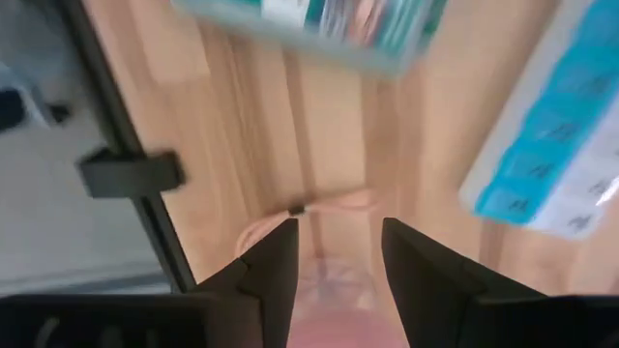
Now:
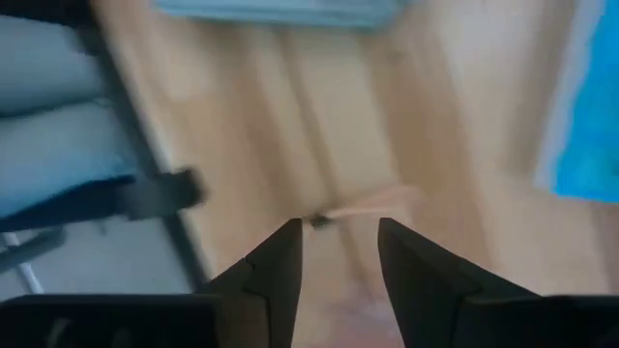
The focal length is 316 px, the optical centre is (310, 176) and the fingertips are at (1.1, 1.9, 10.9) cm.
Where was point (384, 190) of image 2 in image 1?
[353, 193]
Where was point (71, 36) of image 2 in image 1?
out of view
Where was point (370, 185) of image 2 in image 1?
[342, 187]
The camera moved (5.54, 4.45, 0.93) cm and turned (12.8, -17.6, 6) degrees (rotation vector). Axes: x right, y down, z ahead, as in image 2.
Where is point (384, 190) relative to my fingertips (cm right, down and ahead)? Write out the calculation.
Match in image 1: (353, 193)
Lens distortion: small
Without the rotation = (353, 193) rotated by (-12.8, 17.6, -6) degrees = (470, 261)
Disparity in x = 470 − 384 = 86 px
Pixels from centre = 470 − 310 = 160 px
Depth = (focal length × move right − pixels from centre × move ahead) / disparity = (316 × 5.54 − 160 × 0.93) / 86 = (1750.64 − 148.8) / 86 = 1601.84 / 86 = 18.6 cm
Right of the camera = (x − centre x) × depth / focal length = (384 − 310) × 18.6 / 316 = 4.4 cm
Down from the camera = (y − centre y) × depth / focal length = (190 − 176) × 18.6 / 316 = 0.8 cm
From the fingertips = (right, down, depth) − fingertips = (4.4, 0.8, 18.6) − (1.1, 1.9, 10.9) = (3.3, -1.1, 7.7) cm
Between the fingers? no
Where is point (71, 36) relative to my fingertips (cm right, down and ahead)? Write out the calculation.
Match in image 1: out of view, so can't triangulate
Depth by eye ≈ 19.2 cm
Right of the camera ≈ -14.8 cm
Down from the camera ≈ -8.6 cm
From the fingertips = (right, down, depth) − fingertips = (-14.8, -8.6, 19.2) − (1.1, 1.9, 10.9) = (-15.9, -10.5, 8.3) cm
Between the fingers? no
